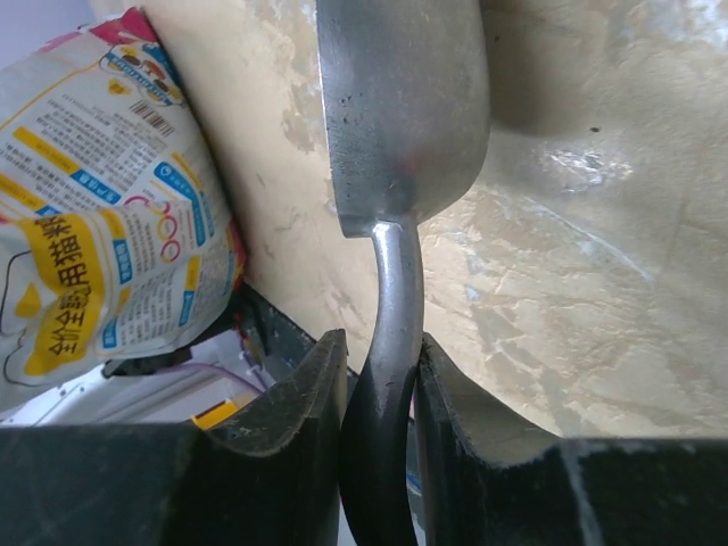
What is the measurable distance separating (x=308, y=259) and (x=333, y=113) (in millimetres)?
259

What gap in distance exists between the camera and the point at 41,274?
331mm

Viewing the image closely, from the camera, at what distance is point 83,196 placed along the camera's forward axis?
1.240 feet

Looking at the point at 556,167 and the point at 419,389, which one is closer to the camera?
the point at 419,389

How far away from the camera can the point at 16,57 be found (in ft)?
2.173

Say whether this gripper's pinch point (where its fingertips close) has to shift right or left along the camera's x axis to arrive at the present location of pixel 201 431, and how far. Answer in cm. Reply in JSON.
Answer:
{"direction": "left", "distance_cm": 1.6}

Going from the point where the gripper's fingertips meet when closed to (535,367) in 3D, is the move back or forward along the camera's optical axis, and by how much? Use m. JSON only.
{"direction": "forward", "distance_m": 0.051}

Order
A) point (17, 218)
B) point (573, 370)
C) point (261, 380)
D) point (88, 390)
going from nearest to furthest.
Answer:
point (573, 370)
point (17, 218)
point (88, 390)
point (261, 380)

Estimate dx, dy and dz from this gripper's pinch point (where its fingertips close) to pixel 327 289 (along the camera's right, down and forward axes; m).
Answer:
(-0.031, -0.016, 0.209)

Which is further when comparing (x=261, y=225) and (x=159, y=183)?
(x=261, y=225)

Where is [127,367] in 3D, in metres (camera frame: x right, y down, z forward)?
(-0.254, 0.102, 0.539)

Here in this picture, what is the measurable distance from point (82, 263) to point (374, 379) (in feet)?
1.030

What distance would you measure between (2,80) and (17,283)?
16.4cm

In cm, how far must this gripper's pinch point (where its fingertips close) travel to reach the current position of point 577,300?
7.3

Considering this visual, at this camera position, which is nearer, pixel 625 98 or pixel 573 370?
pixel 625 98

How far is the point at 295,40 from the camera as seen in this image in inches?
10.01

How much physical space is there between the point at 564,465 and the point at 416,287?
0.087 meters

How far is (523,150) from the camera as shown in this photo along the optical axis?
0.523 feet

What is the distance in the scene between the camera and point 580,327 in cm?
16.9

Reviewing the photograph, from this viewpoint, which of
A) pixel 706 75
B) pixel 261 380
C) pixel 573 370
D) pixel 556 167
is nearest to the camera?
pixel 706 75

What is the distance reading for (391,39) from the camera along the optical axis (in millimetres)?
107

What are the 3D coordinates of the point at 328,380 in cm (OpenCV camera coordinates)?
(-0.7, 2.2, 10.1)

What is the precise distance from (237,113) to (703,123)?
31.8 centimetres

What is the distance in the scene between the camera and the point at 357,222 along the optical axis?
0.397 feet

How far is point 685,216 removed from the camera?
0.124 m

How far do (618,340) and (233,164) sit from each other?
343 mm

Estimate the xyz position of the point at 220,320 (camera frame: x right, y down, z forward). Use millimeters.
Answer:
(-169, 56, 590)
